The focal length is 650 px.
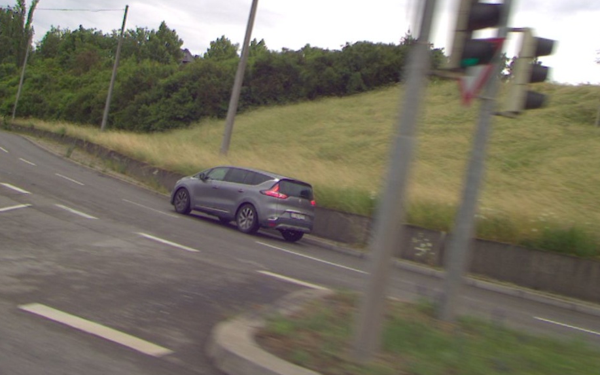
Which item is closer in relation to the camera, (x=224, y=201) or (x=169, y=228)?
(x=169, y=228)

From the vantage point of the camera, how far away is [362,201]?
1892 centimetres

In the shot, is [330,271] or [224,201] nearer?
[330,271]

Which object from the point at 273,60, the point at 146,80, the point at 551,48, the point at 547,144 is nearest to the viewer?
the point at 551,48

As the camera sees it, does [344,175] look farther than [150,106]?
No

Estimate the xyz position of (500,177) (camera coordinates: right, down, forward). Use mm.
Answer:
(6031, -311, 20342)

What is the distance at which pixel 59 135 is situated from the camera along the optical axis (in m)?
56.2

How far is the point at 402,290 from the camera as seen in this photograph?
10438mm

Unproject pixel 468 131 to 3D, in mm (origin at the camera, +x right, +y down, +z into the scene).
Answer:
(6697, -2183, 26504)

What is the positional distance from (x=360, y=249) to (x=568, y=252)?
5.09 metres

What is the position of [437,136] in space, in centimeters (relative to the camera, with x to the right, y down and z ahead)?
(562, -205, 2728)

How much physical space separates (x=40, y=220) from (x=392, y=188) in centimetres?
767

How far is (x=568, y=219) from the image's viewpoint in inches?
609

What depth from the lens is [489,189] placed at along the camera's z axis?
65.0 feet

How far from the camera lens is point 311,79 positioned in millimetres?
42997

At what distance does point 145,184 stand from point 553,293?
18.4 m

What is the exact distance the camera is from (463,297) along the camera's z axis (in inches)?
449

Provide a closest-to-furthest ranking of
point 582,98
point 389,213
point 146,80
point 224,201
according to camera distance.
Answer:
point 389,213, point 224,201, point 582,98, point 146,80

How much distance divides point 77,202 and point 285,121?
68.4 ft

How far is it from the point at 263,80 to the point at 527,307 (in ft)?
114

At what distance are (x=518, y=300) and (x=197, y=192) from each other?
861 cm

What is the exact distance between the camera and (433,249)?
16.3m

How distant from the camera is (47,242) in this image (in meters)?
8.71
